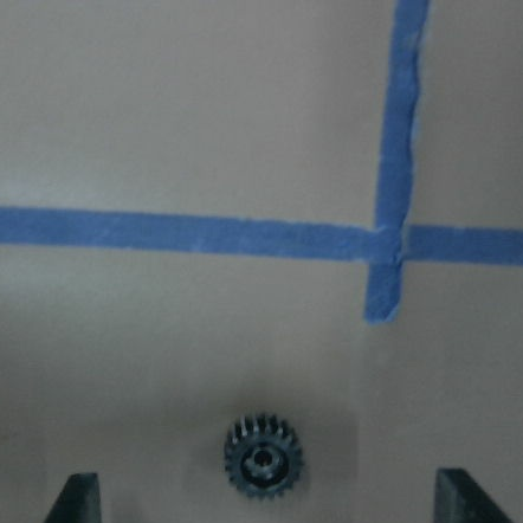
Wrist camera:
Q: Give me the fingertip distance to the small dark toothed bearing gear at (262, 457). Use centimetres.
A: 1.1 centimetres
